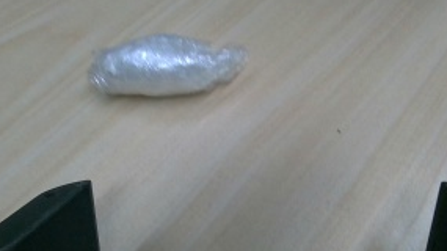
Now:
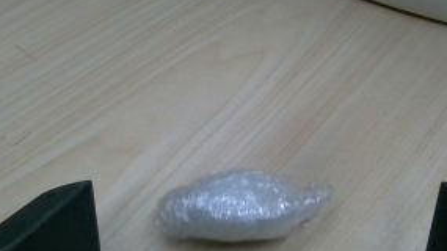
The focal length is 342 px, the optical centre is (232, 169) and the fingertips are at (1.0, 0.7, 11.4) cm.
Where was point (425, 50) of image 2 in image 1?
out of view
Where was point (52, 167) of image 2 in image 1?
[2, 49]
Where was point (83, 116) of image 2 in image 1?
[32, 9]
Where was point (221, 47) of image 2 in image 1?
out of view
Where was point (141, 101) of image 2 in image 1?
out of view
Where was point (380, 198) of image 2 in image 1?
[294, 66]
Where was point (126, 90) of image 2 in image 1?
out of view
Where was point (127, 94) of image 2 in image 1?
out of view
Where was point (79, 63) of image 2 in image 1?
out of view
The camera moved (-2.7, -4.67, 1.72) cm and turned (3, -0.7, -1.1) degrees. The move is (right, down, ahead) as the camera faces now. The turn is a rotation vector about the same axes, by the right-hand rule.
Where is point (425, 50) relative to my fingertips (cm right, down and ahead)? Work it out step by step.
Match in image 1: out of view, so can't triangulate
Depth ≈ 17.1 cm
Right of the camera ≈ 9.8 cm
Down from the camera ≈ -6.0 cm
From the fingertips = (right, down, depth) - fingertips = (9.8, -6.0, 17.1) - (1.0, 0.7, 11.4) = (8.8, -6.7, 5.7) cm
Would closing now pinch that exact spot? no
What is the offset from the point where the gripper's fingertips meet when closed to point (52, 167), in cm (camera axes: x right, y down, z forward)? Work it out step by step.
Match in image 1: (2, 49)
Lens distortion: small
With the camera's turn undone = (2, 49) rotated by (-3, 0.7, 1.1) degrees = (14, 65)
Disparity in y = 65 - 167 = -102 px
Pixels from centre = 65 - 169 = -104 px
Depth = (focal length · move down - pixels from centre · move ahead) / disparity = (342 · (-4.67) - (-104) · 1.72) / (-102) = (-1597.14 - (-178.88)) / (-102) = -1418.26 / (-102) = 13.9 cm
Right of the camera = (x - centre x) · depth / focal length = (52 - 232) · 13.9 / 342 = -7.3 cm
Down from the camera = (y - centre y) · depth / focal length = (167 - 169) · 13.9 / 342 = -0.1 cm
From the fingertips = (right, down, depth) - fingertips = (-7.3, -0.1, 13.9) - (1.0, 0.7, 11.4) = (-8.3, -0.8, 2.5) cm
Would closing now pinch that exact spot? no
